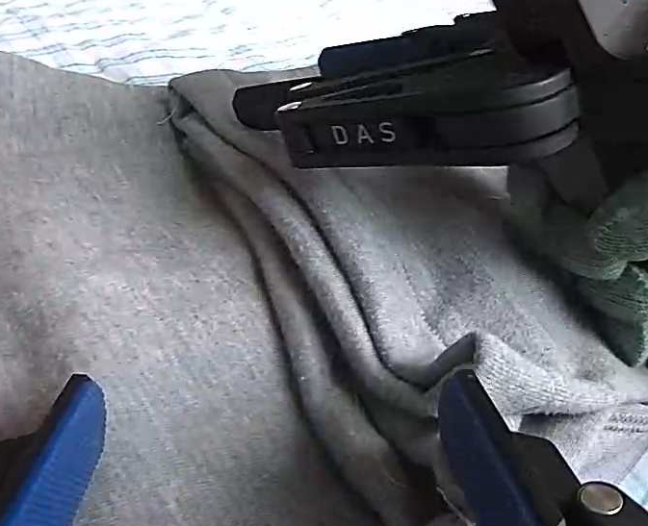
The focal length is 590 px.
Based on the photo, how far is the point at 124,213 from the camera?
0.21 m

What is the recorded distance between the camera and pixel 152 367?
14.9 cm

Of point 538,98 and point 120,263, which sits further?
point 120,263

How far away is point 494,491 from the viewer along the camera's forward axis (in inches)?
3.47

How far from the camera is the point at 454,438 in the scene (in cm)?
10.6

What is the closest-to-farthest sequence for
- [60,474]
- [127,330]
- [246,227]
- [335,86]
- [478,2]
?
[60,474] < [127,330] < [335,86] < [246,227] < [478,2]

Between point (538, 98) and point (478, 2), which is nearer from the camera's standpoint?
point (538, 98)

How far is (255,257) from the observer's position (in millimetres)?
195

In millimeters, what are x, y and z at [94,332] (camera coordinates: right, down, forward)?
(-63, 20, 154)

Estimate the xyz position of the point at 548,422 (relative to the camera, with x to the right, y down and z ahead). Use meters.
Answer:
(0.059, 0.042, 0.144)

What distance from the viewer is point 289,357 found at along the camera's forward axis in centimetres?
16.3

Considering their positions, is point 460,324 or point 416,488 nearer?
point 416,488

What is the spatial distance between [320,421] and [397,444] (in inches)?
0.80

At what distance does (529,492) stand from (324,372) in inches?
3.20

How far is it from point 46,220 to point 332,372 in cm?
11.4

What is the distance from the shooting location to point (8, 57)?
23.7 cm

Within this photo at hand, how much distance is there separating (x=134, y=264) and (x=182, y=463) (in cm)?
7.4

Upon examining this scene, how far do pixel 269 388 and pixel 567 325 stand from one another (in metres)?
0.10

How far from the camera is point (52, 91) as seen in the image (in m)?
0.24

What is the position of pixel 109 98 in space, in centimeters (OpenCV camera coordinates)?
(-10.0, -7.6, 25.5)

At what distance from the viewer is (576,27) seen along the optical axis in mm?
121

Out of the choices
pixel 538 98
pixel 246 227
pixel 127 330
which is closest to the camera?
pixel 538 98

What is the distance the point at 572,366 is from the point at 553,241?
0.138ft
